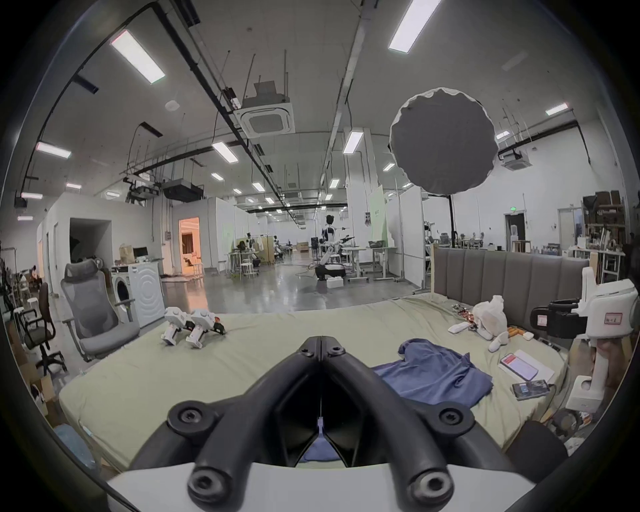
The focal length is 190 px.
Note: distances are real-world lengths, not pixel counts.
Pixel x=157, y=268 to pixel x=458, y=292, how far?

344.9 centimeters

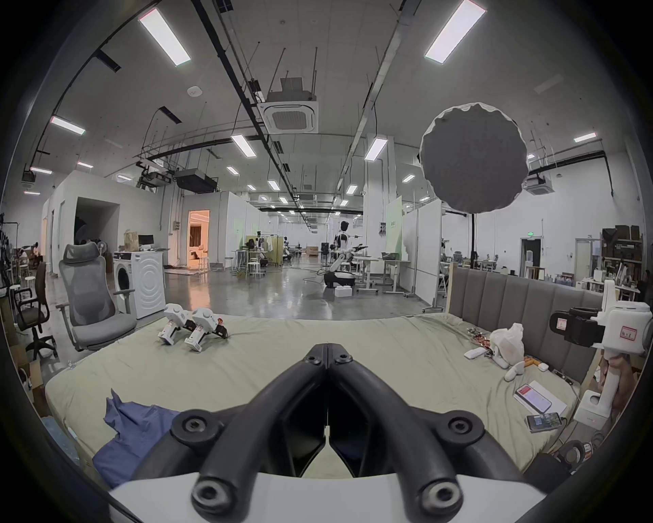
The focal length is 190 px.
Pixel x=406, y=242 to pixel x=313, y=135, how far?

526.3 centimeters

